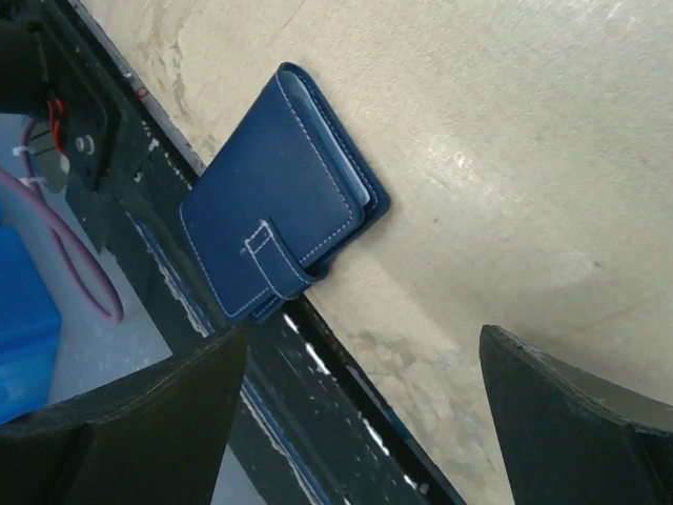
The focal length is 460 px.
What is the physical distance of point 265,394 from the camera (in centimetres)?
25.4

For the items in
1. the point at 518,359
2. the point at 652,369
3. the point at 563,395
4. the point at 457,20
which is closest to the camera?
the point at 563,395

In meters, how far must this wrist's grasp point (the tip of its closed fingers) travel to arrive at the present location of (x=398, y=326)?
0.046

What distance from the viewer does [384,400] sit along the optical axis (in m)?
0.206

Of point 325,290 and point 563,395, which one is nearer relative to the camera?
point 563,395

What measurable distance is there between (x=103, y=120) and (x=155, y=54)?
6.2 cm

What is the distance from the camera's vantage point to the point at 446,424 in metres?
0.183

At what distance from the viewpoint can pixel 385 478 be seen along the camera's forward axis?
0.679 feet

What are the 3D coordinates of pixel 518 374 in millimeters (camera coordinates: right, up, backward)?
(44, -29, -106)

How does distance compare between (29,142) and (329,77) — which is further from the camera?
(29,142)

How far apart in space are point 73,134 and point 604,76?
1.123 ft

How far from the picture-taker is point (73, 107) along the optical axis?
1.079 feet

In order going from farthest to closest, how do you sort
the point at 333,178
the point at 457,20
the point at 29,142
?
the point at 29,142
the point at 333,178
the point at 457,20

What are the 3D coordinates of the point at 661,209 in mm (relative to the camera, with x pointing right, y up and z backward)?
(90, 12, -119)

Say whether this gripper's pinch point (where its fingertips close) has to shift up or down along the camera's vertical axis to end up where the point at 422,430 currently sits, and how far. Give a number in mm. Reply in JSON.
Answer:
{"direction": "down", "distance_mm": 48}

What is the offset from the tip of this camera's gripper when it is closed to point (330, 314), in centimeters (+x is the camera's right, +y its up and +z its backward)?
(-1.0, -0.1, -6.8)

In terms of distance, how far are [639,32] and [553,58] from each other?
2.2cm

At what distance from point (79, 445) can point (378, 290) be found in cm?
14.0

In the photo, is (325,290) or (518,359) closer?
(518,359)

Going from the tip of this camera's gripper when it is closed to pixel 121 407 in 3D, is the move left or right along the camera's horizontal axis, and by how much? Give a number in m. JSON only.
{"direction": "left", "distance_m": 0.044}

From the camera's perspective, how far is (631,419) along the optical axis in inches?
2.72

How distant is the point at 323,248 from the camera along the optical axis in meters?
0.187

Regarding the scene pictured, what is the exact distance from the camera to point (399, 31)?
0.164 meters

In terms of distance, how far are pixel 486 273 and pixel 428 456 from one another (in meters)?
0.088

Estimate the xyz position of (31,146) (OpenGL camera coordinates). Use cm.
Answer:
(-26.9, 9.3, -41.8)

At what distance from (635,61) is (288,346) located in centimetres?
18.7

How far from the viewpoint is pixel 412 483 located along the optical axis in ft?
0.648
